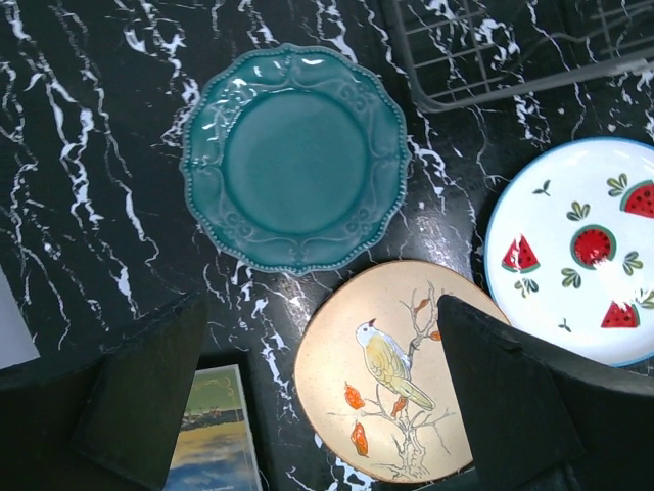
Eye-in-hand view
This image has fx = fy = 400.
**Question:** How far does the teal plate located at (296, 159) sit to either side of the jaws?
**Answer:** left: 2.9cm

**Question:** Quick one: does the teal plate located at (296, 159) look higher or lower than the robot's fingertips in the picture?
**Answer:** higher

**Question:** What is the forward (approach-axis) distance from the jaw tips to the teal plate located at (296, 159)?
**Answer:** around 22.2cm

